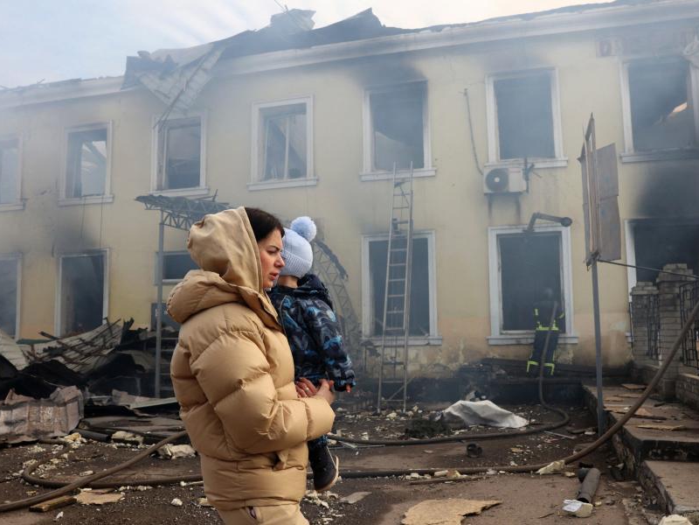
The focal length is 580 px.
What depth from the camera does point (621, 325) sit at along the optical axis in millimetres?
10782

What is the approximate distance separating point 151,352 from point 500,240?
7.37 metres

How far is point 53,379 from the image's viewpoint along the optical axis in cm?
970

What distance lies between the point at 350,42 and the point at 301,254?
36.5 ft

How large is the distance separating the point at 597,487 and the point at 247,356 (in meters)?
3.91

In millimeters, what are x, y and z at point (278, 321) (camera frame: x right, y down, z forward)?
(-245, 204, 2023)

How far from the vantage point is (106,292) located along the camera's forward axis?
553 inches

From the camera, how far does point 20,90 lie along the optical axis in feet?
49.8

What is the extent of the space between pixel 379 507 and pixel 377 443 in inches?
93.9

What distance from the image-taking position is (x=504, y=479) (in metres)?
5.30

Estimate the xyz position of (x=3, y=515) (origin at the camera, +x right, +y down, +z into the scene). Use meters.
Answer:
(-2.72, 1.99, 4.69)

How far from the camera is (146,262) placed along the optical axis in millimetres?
13863

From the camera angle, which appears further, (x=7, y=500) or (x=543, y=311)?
(x=543, y=311)

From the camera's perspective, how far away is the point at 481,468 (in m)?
5.62

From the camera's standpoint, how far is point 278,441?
5.89 feet

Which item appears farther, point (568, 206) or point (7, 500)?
point (568, 206)

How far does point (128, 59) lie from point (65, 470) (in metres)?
10.5

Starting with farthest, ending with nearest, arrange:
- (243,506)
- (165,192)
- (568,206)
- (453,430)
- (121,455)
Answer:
(165,192), (568,206), (453,430), (121,455), (243,506)

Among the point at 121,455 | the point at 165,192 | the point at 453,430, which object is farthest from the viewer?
the point at 165,192

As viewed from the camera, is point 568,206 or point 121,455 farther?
point 568,206

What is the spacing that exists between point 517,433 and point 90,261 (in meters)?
11.5

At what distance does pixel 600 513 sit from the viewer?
404 cm

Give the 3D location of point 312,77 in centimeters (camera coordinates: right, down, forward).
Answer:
(-83, -418, 1321)
